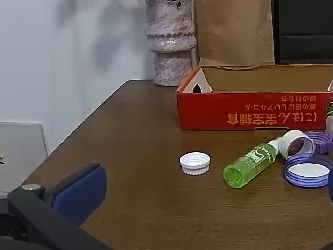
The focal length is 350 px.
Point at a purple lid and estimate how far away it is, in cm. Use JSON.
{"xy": [320, 141], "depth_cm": 49.8}
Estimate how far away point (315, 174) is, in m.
0.42
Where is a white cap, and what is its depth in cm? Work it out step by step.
Location: (195, 163)
Endpoints: (179, 163), (209, 163)
Span in pixels = 209 - 179 = 30 px
Actual span: about 4.1 cm
Distance from the camera = focal length * actual span / span in pixels = 350 * 4.1 / 30 = 47.8 cm
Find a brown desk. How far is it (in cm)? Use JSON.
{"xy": [137, 132], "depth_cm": 61.6}
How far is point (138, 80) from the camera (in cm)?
99.2
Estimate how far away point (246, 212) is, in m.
0.37
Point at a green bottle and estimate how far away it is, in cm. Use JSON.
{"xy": [250, 163], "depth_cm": 42.9}
